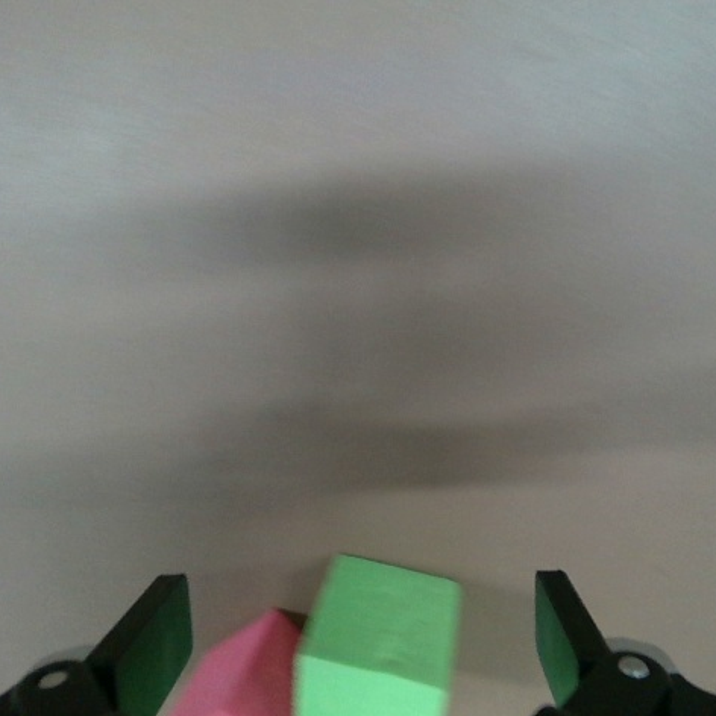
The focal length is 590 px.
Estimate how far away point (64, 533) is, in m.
0.313
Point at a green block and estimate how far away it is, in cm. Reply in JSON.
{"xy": [376, 653], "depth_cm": 23.9}
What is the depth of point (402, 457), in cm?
25.6
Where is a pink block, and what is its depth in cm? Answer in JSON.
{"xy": [238, 689], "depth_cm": 26.5}
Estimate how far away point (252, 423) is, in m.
0.264
